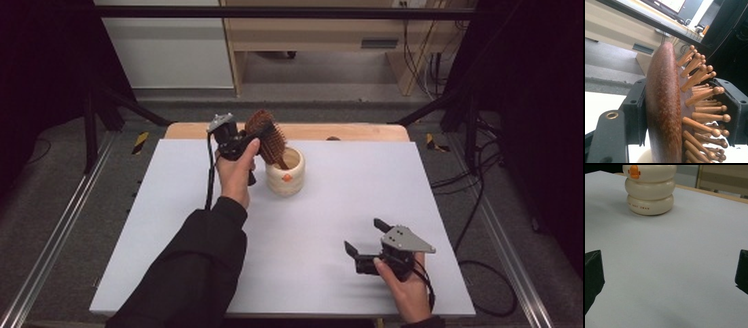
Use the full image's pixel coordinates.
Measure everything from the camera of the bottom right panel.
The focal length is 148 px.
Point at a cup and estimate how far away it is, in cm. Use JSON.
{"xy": [649, 188], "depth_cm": 26.9}
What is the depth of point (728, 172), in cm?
124.9
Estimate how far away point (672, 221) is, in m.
0.291
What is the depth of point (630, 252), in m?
0.218
